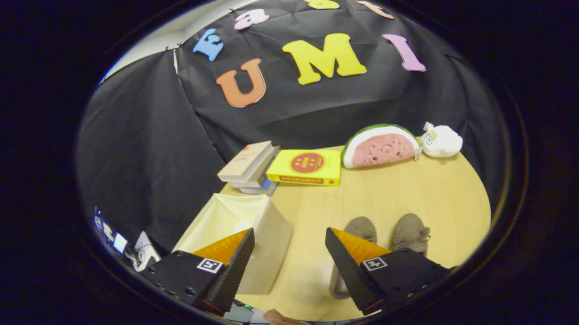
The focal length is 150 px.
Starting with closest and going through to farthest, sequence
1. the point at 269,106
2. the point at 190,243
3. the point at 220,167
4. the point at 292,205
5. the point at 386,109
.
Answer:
the point at 190,243
the point at 292,205
the point at 386,109
the point at 269,106
the point at 220,167

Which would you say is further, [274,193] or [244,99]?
[244,99]

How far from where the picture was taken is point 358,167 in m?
0.511

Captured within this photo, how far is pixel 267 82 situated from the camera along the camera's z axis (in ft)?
2.200

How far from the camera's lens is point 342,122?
0.713 meters

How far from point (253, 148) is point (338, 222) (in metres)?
0.549

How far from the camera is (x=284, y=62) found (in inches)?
22.79

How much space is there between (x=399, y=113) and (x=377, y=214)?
643 mm

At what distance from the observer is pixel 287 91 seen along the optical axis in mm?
683

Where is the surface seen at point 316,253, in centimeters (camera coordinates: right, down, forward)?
(5.4, 24.6, 28.5)

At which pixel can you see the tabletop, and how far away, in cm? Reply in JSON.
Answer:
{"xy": [384, 189], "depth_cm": 37.9}

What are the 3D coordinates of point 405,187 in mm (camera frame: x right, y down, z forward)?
(345, 80, 349)

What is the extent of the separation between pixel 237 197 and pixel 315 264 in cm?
26.1

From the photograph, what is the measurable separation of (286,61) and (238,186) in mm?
752

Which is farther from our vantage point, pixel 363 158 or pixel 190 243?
pixel 363 158

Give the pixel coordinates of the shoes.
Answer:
(409, 232)

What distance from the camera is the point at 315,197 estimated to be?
18.09 inches

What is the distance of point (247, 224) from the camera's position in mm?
399

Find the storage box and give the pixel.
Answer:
(253,225)

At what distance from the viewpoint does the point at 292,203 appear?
46.6 centimetres
